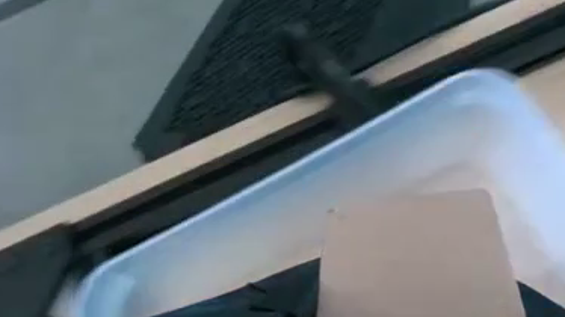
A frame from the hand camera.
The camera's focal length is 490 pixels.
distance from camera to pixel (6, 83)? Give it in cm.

158.7cm.

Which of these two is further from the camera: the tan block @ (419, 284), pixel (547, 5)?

Pixel (547, 5).

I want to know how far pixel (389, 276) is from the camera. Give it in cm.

7.8cm.

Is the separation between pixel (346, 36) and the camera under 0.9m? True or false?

True.

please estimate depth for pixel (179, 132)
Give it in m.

0.638m.

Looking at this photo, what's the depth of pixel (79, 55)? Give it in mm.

1555mm.

